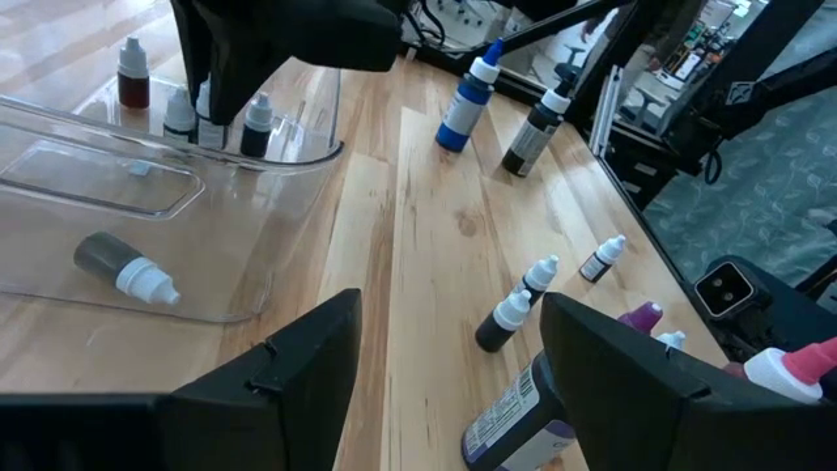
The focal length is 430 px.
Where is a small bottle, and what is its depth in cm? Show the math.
Location: (599, 262)
Endpoints: (584, 277), (624, 237)
Apparent size = √((624 - 584)² + (277 - 237)²) = 57 px
True size ≈ 4.9 cm
Distance = focal length · true size / apparent size = 430 · 4.9 / 57 = 37.0 cm
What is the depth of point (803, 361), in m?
0.20
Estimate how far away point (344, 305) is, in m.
0.10
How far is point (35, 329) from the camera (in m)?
0.18
